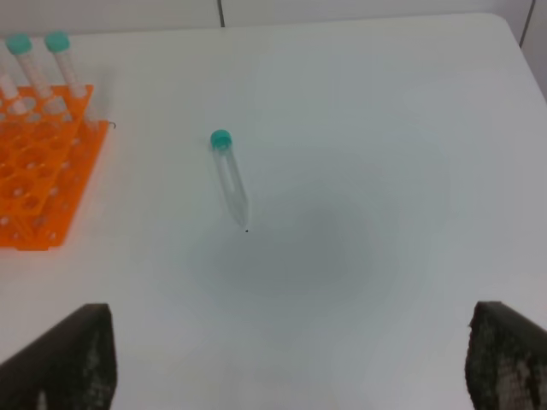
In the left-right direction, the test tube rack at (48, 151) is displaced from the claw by 20.8 cm left.
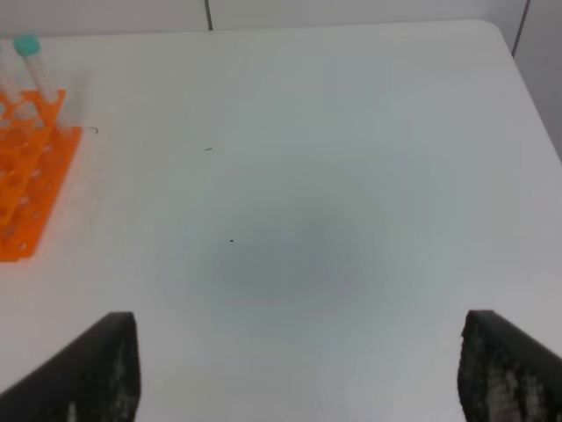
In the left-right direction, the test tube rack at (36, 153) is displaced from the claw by 21.9 cm left.
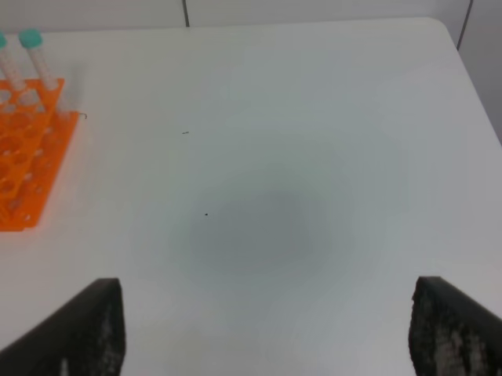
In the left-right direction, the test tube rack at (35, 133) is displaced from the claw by 21.9 cm left.
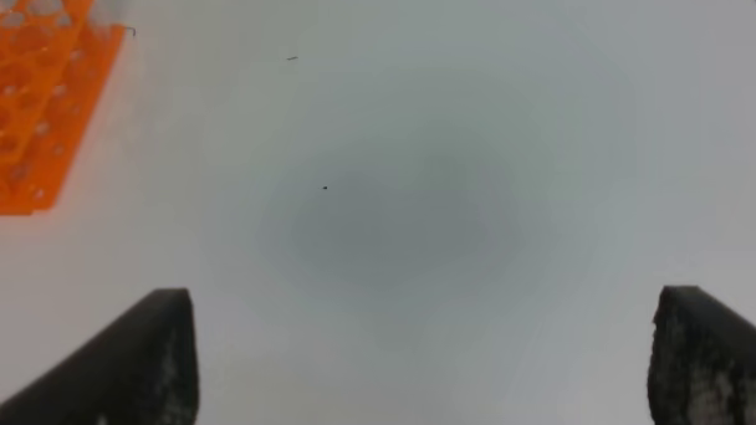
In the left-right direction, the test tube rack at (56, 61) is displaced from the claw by 21.8 cm left.
